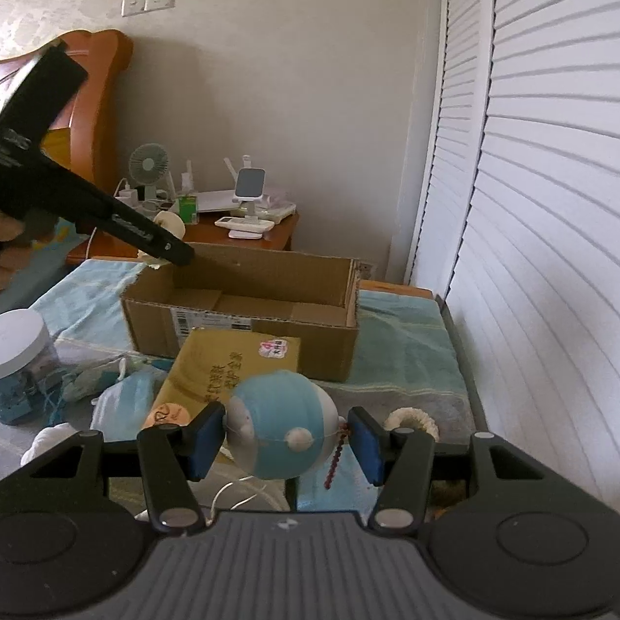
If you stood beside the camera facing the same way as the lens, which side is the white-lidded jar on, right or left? left
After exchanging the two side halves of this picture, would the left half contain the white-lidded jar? no
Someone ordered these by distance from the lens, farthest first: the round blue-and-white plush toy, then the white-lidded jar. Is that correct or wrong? wrong
